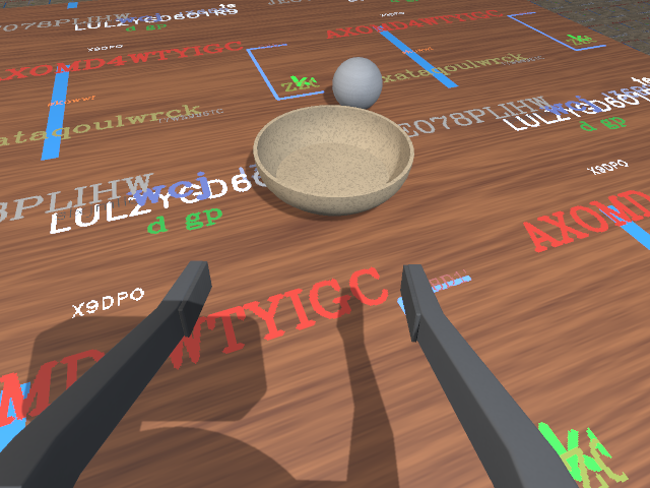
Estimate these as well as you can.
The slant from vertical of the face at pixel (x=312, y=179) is 90 degrees.
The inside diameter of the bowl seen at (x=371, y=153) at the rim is 9 centimetres.
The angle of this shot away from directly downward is 42 degrees.
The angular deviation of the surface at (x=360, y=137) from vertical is 38 degrees.
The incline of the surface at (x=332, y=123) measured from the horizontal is 69 degrees.
